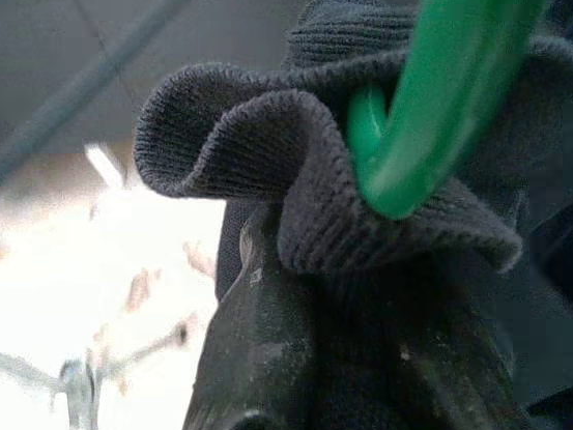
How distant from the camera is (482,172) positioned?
73 mm

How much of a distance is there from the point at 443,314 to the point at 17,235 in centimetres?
118.7

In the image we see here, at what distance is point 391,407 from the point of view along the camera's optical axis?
5.9cm

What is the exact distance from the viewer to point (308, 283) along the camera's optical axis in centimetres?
6.6

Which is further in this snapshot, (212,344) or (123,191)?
(123,191)

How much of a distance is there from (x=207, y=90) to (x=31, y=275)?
3.474ft

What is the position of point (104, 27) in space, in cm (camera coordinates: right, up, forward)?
(-29.0, 29.8, 66.8)

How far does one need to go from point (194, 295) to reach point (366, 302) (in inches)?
32.33

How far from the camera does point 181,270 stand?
2.915ft

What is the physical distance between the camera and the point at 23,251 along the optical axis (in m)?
1.003

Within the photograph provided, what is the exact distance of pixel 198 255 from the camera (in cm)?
90.6

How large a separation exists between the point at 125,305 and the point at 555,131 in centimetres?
89.9

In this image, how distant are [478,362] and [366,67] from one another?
4.4cm

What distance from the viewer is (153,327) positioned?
822 millimetres

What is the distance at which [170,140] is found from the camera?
0.069 meters

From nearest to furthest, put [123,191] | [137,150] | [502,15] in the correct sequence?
[502,15] → [137,150] → [123,191]

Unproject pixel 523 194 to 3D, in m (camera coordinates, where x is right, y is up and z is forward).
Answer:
(0.044, 0.004, 0.076)

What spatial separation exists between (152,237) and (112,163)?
259 mm

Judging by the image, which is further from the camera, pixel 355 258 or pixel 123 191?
pixel 123 191

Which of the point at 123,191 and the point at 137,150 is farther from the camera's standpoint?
the point at 123,191

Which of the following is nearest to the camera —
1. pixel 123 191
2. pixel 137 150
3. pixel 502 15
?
pixel 502 15

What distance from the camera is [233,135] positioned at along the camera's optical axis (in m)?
0.061

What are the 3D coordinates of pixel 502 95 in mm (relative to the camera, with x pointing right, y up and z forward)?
(29, 16, 54)
